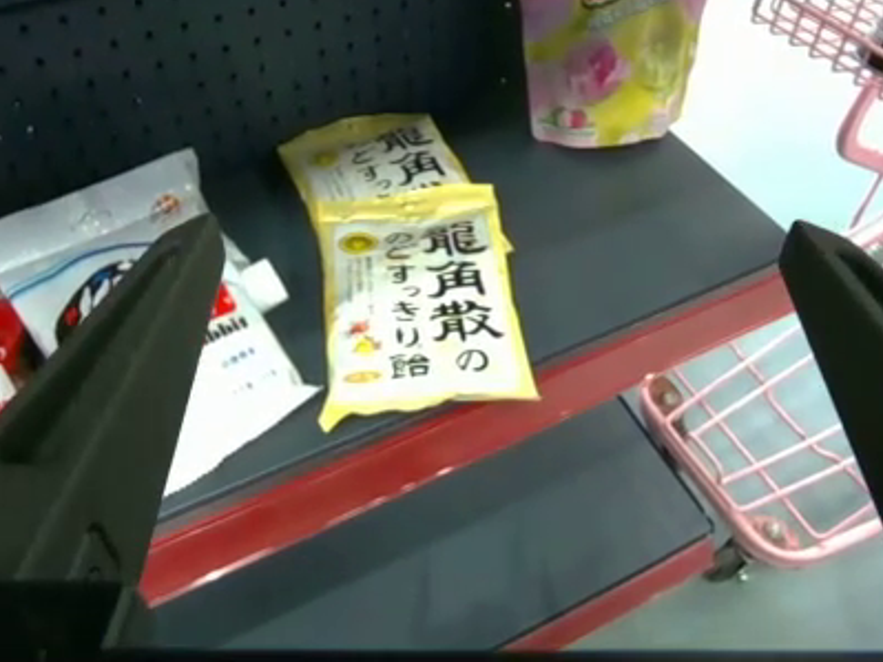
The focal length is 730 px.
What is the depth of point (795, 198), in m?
1.366
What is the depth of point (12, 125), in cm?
50.6
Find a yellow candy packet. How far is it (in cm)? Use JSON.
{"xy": [426, 350], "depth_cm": 44.8}
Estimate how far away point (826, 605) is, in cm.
86.8
